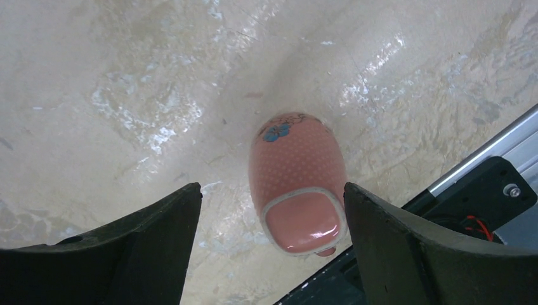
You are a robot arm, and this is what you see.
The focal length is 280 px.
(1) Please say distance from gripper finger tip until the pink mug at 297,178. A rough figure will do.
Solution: About 3 cm
